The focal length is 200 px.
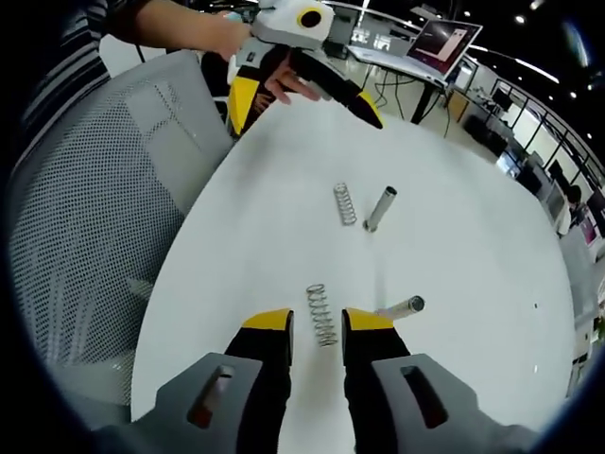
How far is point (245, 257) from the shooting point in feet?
0.561

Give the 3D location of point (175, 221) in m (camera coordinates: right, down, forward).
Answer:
(-0.156, -0.003, 0.192)

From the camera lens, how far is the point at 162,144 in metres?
0.162

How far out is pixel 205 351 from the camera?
0.117 metres

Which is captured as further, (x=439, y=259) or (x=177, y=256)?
(x=439, y=259)

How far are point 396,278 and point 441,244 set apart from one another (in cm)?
9.2

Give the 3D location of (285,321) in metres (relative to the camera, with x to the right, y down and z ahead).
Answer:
(-0.013, 0.050, 0.094)

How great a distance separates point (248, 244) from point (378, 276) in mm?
126

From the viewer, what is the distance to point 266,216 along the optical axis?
201mm

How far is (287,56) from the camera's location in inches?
6.63

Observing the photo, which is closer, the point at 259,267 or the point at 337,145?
the point at 259,267

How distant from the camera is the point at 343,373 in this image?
123 millimetres

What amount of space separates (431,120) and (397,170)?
3.863 meters

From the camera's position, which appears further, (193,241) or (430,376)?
(193,241)

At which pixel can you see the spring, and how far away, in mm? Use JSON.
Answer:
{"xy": [323, 314], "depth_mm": 151}

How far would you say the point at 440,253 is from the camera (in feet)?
0.672

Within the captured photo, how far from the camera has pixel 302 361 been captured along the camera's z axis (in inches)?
4.97

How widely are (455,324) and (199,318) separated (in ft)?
0.810
